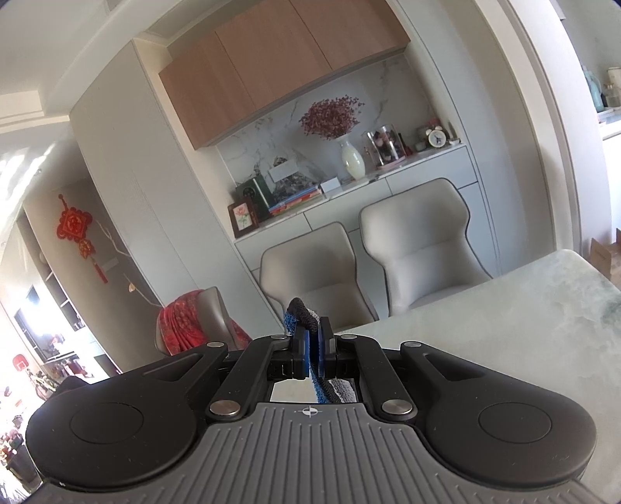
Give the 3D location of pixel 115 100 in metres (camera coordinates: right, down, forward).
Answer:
(-1.112, -0.894, 1.191)

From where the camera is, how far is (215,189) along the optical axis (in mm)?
1457

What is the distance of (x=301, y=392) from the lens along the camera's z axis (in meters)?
0.568

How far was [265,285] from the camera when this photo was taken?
124.7cm

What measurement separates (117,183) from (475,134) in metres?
1.893

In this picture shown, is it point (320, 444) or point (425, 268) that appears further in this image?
point (425, 268)

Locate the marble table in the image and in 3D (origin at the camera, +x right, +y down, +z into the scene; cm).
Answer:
[505,330], at (36.0, 13.4, 44.5)

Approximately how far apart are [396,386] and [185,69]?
1654mm

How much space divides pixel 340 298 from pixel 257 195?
71.7 cm

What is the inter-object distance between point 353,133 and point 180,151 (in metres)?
0.880

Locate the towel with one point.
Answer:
(301, 316)

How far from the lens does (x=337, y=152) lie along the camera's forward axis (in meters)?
1.496

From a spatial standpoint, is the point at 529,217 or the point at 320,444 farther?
the point at 529,217

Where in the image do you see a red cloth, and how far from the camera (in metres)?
(190,322), 1.182 metres

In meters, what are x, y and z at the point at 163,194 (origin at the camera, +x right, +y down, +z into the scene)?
(-0.798, -0.340, 1.393)

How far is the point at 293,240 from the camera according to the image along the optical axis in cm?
125.8

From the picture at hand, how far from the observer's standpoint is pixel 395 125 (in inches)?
54.02

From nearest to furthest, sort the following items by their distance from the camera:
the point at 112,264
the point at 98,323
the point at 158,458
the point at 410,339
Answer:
the point at 158,458, the point at 410,339, the point at 98,323, the point at 112,264

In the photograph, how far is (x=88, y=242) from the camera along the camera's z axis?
96.83 inches

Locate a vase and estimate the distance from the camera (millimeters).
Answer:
[352,159], 1336 millimeters

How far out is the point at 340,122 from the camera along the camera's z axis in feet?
4.044
